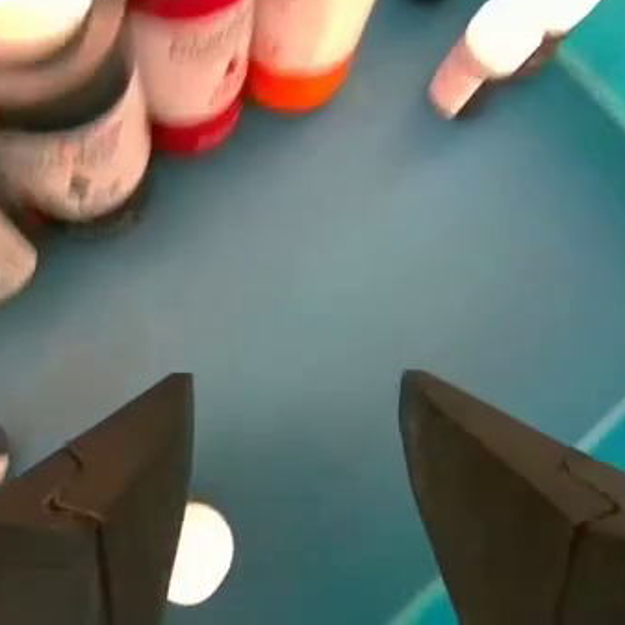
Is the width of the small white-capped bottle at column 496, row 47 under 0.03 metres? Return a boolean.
true
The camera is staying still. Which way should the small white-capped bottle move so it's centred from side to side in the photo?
left
